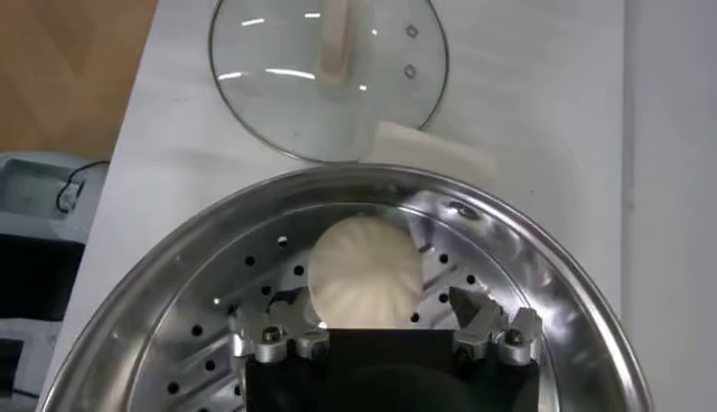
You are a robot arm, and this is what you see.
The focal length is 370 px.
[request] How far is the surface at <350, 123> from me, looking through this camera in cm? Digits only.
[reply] 43.0
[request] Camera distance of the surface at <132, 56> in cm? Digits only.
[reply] 112.6
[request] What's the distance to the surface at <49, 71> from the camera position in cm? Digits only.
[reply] 108.6
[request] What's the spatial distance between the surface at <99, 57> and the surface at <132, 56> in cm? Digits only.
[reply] 9.5
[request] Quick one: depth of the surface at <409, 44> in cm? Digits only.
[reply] 45.8
